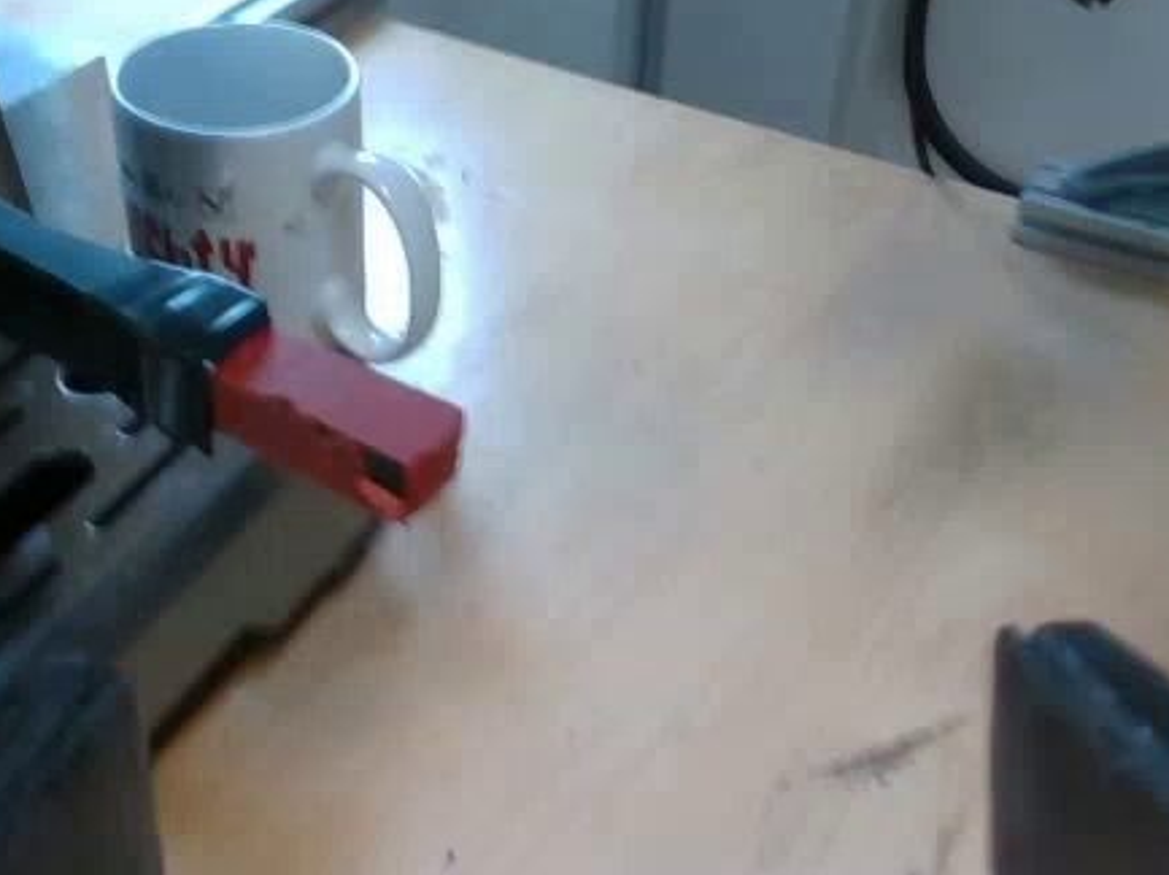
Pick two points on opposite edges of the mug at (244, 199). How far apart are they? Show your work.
Physical size: about 9.9 cm
Edges: (127, 213), (417, 179)
Size in pixels = sqrt((417 - 127)^2 + (213 - 179)^2) = 292 px
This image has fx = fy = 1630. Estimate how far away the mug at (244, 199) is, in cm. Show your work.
Depth = focal length * physical size / size in pixels = 1630 * 9.9 / 292 = 55.3 cm
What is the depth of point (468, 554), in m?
0.496
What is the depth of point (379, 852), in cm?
40.9
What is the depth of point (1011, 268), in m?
0.634
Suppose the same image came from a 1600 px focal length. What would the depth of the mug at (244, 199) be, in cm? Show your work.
Depth = focal length * physical size / size in pixels = 1600 * 9.9 / 292 = 54.2 cm
